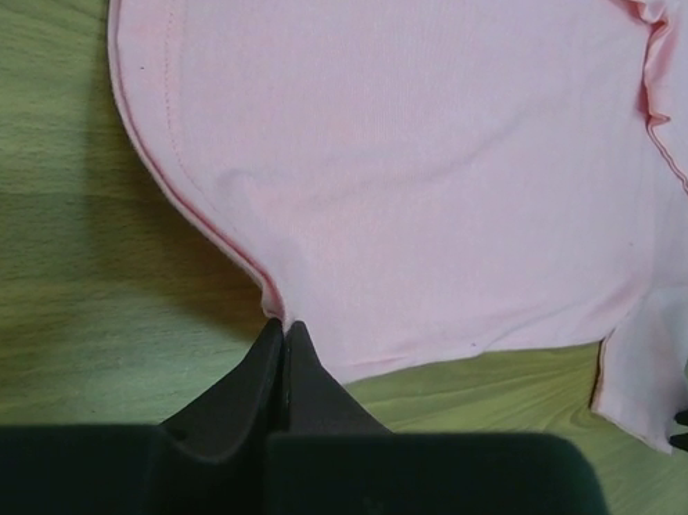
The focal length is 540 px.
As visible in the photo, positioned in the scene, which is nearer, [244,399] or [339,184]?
[244,399]

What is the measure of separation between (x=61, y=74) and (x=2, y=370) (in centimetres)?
9.3

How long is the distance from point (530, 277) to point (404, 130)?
139 millimetres

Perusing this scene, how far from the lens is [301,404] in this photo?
0.088 meters

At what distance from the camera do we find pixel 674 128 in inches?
17.81

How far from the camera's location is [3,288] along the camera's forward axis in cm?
15.6

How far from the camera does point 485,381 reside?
0.325 metres

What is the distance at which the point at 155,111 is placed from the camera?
179mm

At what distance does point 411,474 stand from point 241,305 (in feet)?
0.605

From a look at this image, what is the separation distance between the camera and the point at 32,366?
16.3cm

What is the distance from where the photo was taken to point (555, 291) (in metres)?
0.361

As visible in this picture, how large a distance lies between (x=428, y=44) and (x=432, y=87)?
0.066ft

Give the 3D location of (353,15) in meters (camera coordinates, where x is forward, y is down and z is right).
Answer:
(0.233, -0.103, 0.004)

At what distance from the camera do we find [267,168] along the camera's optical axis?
21.2cm

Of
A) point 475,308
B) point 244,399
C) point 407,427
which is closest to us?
point 244,399

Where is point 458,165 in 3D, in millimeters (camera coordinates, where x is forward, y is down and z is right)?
(287, -48, 59)

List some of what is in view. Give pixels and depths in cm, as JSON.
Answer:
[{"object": "pink t-shirt", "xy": [415, 133], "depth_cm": 26.3}]

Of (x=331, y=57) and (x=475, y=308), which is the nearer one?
(x=331, y=57)
